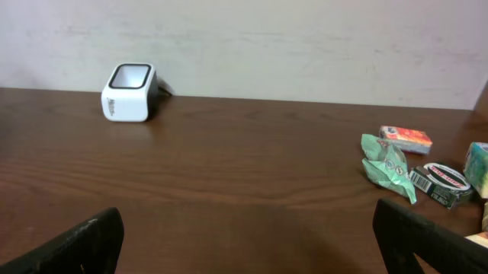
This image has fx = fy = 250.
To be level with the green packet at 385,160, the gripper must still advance 24.5 centimeters.
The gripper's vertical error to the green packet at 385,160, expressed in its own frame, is 11.3 centimeters down.
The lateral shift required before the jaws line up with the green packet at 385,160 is 21.1 centimeters to the right.
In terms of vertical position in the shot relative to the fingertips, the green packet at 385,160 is further up.
